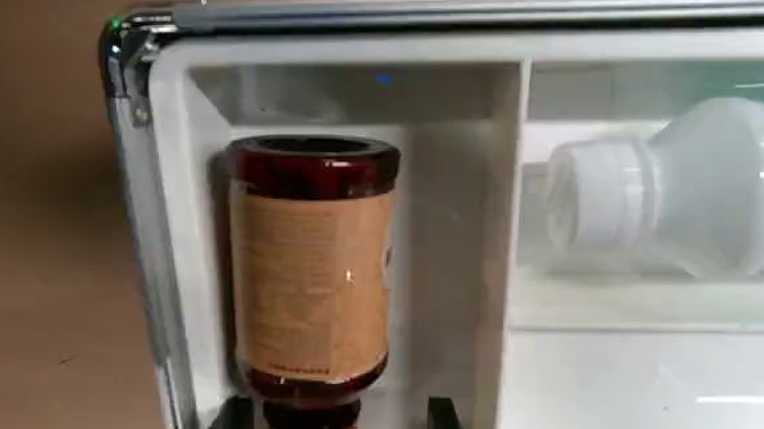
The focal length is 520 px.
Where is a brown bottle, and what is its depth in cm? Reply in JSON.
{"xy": [310, 196], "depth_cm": 11.7}
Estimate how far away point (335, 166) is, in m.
0.115
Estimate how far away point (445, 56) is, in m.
0.112
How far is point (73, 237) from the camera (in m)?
0.255
